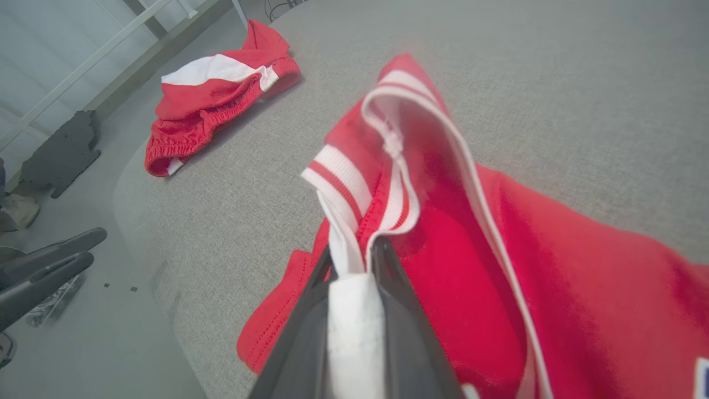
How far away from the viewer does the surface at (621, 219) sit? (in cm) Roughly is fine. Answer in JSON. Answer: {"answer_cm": 13}
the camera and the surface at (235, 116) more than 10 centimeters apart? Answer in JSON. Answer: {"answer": true}
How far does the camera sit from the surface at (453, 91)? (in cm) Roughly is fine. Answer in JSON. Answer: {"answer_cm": 21}
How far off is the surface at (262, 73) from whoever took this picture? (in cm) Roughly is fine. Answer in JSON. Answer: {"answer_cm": 28}
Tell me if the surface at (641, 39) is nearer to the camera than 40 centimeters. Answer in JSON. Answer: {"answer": true}
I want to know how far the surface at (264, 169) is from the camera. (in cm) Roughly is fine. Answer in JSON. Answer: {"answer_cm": 24}
